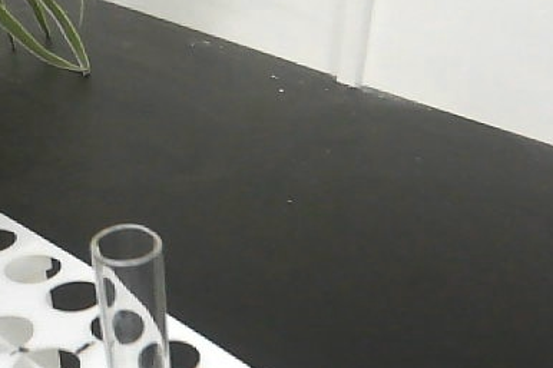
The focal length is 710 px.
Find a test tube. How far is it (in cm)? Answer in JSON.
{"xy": [126, 251], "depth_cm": 19.4}
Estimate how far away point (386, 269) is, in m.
0.512
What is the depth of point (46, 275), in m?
0.354
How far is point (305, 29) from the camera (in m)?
0.818
